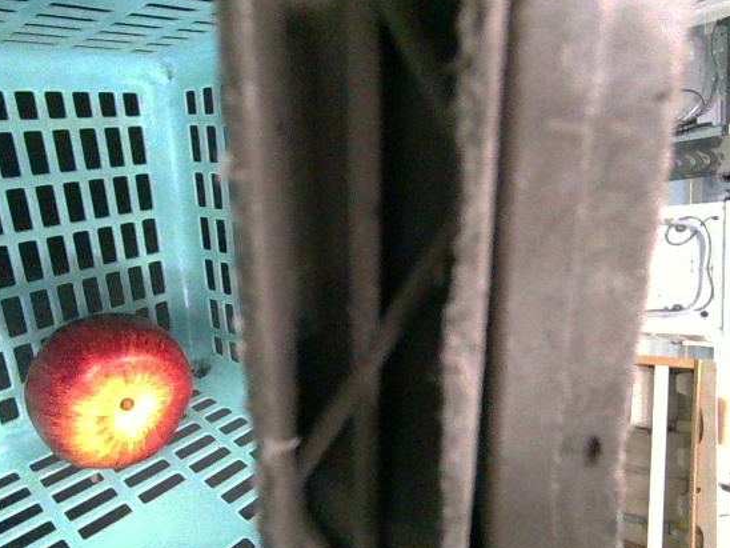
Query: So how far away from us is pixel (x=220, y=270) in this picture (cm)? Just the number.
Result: 33.1
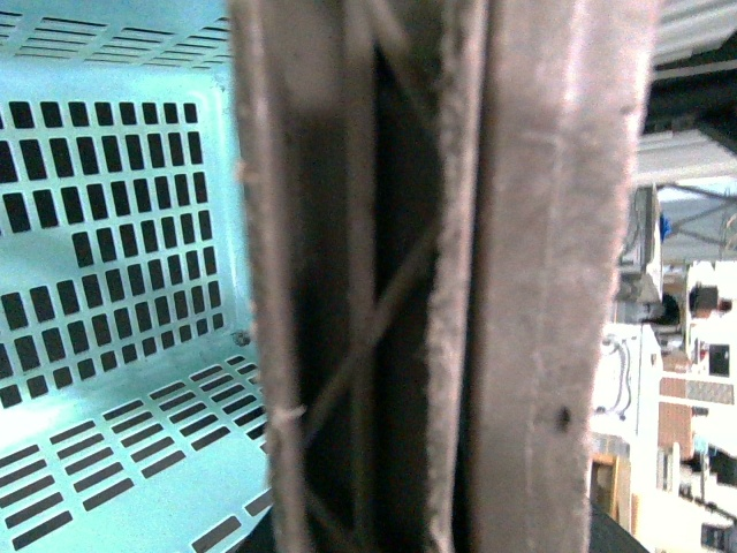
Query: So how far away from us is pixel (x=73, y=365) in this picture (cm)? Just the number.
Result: 14.4
